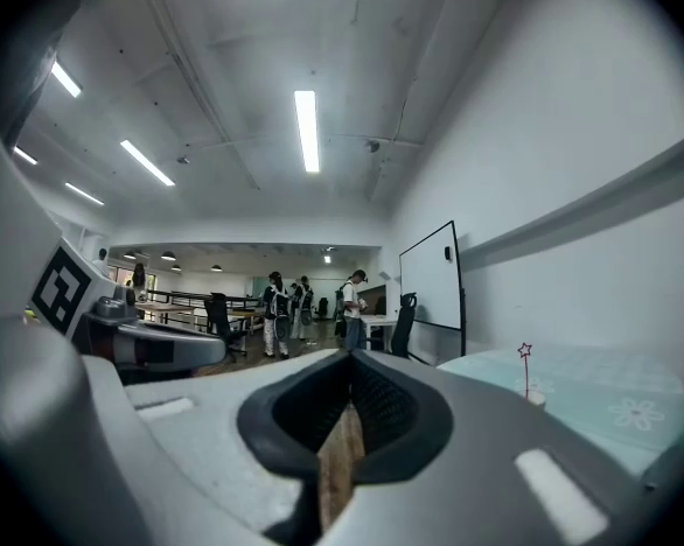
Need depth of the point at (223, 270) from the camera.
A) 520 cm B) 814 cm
A) 520 cm
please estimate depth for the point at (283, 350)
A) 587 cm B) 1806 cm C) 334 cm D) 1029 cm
C) 334 cm
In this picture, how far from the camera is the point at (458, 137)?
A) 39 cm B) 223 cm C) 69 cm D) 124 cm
D) 124 cm
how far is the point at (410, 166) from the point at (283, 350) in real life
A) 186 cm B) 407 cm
B) 407 cm
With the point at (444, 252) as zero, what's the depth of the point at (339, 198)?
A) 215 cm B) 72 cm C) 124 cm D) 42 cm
A) 215 cm
